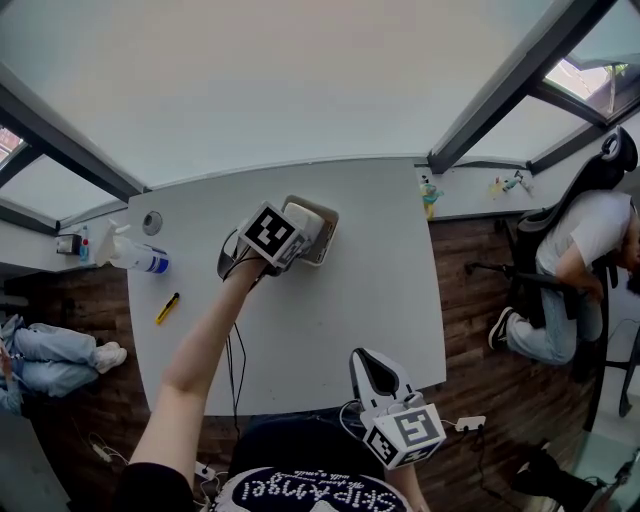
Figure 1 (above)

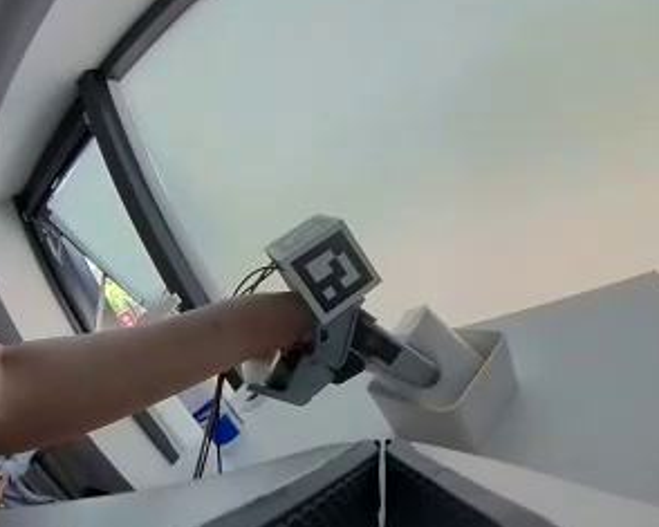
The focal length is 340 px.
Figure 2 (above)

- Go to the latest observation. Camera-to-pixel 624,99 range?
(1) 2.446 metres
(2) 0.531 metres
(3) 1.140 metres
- 2
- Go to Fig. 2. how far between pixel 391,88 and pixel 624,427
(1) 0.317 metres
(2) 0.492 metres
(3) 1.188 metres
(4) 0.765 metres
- 4
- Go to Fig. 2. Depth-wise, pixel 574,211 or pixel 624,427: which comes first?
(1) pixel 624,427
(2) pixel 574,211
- 1
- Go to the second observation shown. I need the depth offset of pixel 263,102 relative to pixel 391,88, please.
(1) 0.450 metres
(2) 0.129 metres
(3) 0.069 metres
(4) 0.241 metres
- 2
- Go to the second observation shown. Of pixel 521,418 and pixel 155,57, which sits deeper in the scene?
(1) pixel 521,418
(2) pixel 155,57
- 2
